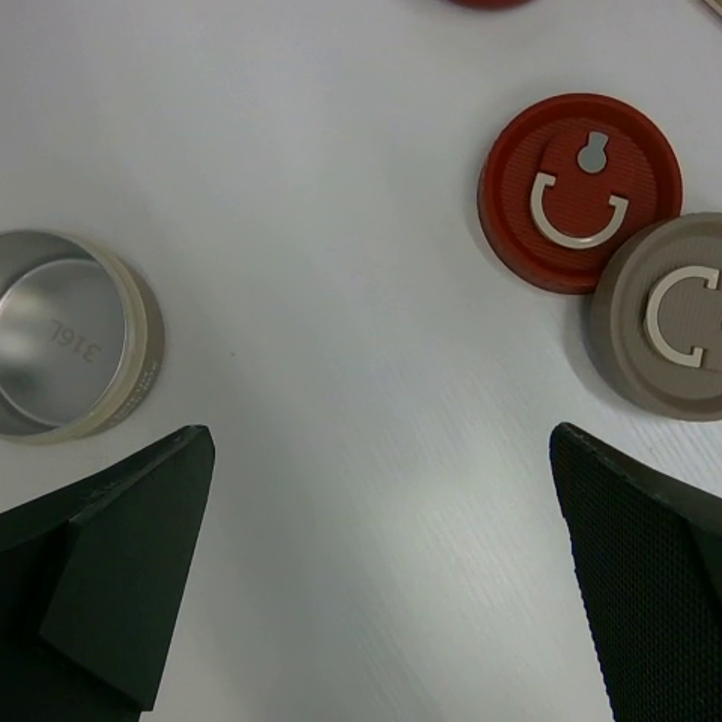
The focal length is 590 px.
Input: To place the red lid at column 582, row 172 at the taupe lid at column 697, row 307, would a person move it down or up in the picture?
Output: down
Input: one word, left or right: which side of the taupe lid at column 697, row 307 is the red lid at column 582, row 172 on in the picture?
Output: left
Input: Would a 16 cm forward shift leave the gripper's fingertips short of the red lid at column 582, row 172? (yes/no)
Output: yes
